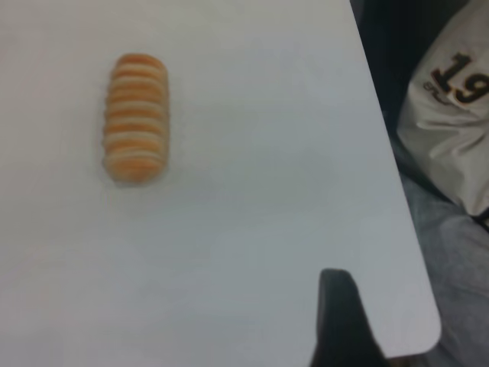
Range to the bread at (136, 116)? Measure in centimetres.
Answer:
The camera is 46 cm from the bread at (136, 116).
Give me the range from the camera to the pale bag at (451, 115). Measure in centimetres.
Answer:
66 cm, roughly.
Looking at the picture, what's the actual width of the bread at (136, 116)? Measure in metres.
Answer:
Somewhere near 0.06 m.
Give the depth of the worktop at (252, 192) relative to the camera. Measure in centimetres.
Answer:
The worktop at (252, 192) sits about 49 cm away.
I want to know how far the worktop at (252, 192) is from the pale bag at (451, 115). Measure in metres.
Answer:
0.35 m or so.
